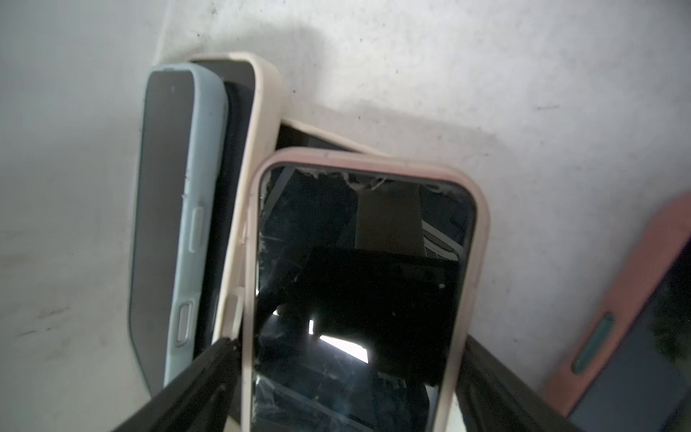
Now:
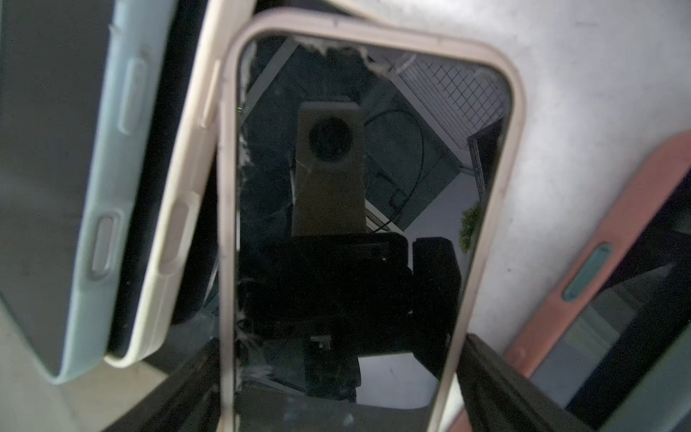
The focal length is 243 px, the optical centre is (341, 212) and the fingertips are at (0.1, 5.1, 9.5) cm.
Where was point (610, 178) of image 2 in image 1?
[611, 247]
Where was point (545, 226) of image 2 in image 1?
[546, 296]
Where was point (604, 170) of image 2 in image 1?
[601, 239]
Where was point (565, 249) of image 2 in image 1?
[572, 319]
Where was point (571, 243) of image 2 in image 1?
[578, 313]
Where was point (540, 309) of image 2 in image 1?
[556, 384]
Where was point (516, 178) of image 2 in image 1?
[504, 251]
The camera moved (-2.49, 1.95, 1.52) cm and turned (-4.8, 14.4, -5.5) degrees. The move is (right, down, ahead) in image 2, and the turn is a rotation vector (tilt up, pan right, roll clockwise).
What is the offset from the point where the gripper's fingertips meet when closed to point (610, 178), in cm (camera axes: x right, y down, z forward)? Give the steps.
Match in image 1: (611, 247)
Lens distortion: small
Corrected for the turn = (611, 247) rotated by (4.8, -14.4, 5.5) degrees = (498, 239)
Parallax in x = 498 - 610 = -112 px
Pixels from centre = 498 - 341 = 157 px
Depth = (focal length * move right - pixels from centre * move ahead) / parallax = (243 * (-2.49) - 157 * 1.52) / (-112) = (-605.07 - 238.64) / (-112) = -843.71 / (-112) = 7.5 cm
Right of the camera = (x - centre x) * depth / focal length = (610 - 341) * 7.5 / 243 = 8.3 cm
Down from the camera = (y - centre y) * depth / focal length = (178 - 212) * 7.5 / 243 = -1.0 cm
From the fingertips = (right, down, depth) - fingertips = (8.3, -1.0, 7.5) - (0.1, 5.1, 9.5) = (8.2, -6.1, -2.0) cm
Between the fingers? no
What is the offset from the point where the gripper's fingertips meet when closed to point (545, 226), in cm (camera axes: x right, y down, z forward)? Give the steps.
Match in image 1: (546, 296)
Lens distortion: small
Corrected for the turn = (546, 296) rotated by (4.8, -14.4, 5.5) degrees = (449, 277)
Parallax in x = 449 - 545 = -96 px
Pixels from centre = 449 - 341 = 108 px
Depth = (focal length * move right - pixels from centre * move ahead) / parallax = (243 * (-2.49) - 108 * 1.52) / (-96) = (-605.07 - 164.16) / (-96) = -769.23 / (-96) = 8.0 cm
Right of the camera = (x - centre x) * depth / focal length = (545 - 341) * 8.0 / 243 = 6.7 cm
Down from the camera = (y - centre y) * depth / focal length = (226 - 212) * 8.0 / 243 = 0.5 cm
From the fingertips = (right, down, depth) - fingertips = (6.7, 0.5, 8.0) - (0.1, 5.1, 9.5) = (6.6, -4.6, -1.5) cm
Between the fingers? no
